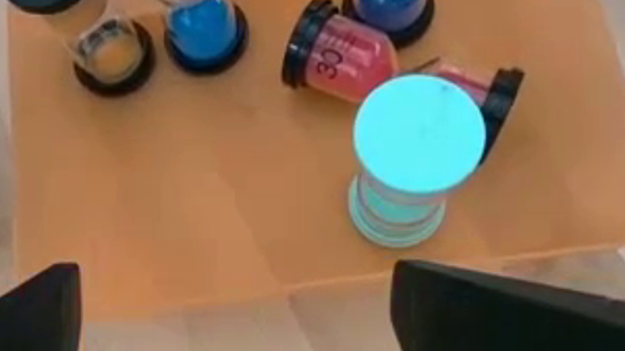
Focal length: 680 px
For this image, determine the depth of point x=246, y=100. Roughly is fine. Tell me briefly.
Depth: 36 centimetres.

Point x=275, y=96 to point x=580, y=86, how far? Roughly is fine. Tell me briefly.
It comes to 15 centimetres.

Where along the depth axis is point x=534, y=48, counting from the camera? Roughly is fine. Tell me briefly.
The depth is 36 centimetres.

